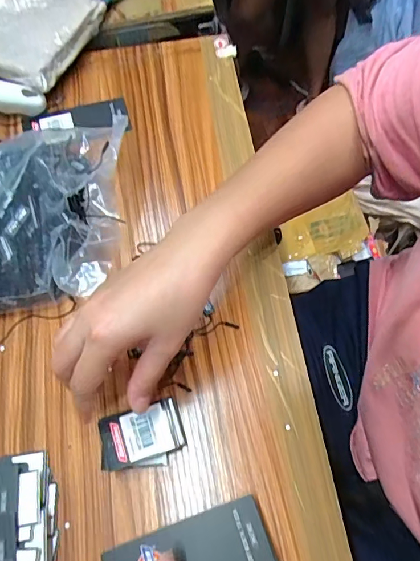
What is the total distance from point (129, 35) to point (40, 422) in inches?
17.31

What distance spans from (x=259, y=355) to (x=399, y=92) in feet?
0.70

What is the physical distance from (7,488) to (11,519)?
2.2 cm

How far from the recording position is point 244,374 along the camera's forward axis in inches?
13.34

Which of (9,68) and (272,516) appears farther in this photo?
(9,68)

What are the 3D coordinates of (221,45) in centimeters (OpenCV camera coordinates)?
(1.6, -26.3, 51.8)

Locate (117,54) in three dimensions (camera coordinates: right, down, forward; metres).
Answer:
(-0.102, -0.249, 0.519)

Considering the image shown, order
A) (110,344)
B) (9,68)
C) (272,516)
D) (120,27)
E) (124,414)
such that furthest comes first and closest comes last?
1. (120,27)
2. (9,68)
3. (124,414)
4. (272,516)
5. (110,344)

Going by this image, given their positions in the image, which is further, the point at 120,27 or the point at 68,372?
the point at 120,27

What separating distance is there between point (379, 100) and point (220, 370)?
0.771ft

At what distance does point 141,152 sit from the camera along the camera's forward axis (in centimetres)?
49.6

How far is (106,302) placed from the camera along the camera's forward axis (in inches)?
10.63

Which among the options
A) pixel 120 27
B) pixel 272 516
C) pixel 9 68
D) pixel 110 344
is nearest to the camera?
pixel 110 344

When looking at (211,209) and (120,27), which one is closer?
(211,209)

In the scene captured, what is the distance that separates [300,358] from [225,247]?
125 millimetres

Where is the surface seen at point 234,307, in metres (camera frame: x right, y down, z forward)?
(0.022, 0.026, 0.365)

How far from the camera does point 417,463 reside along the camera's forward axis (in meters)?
0.29

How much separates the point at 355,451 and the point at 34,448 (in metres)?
0.29

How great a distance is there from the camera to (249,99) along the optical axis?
67.38 inches

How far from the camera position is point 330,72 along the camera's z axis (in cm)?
153.1

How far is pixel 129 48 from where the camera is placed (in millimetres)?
518

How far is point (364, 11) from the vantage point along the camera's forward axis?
141.8 centimetres

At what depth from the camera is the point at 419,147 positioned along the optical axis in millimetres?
302
